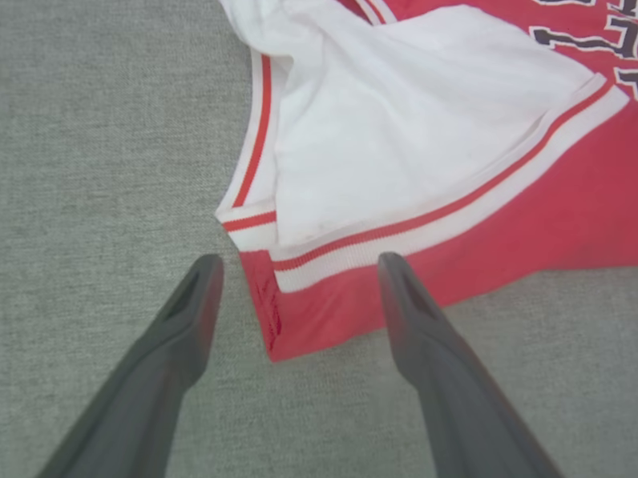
What's the camera's distance to pixel (176, 181)? No need to be exact. Answer: 151 mm or so.
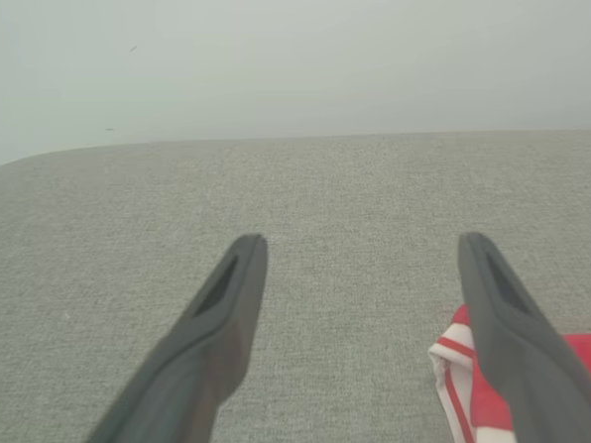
What's the camera's distance to pixel (415, 397)? No need to be exact. Answer: 217 mm or so.
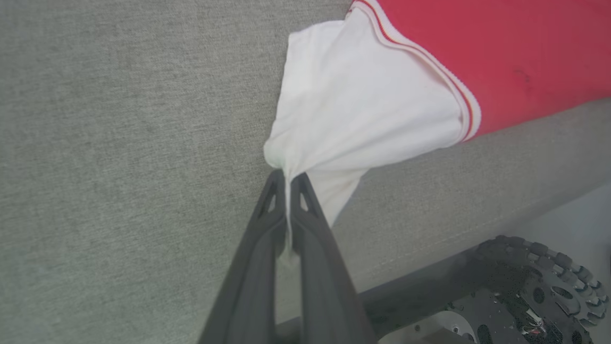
What's the camera's distance to pixel (388, 184)? No need to be exact. Answer: 179 mm or so.
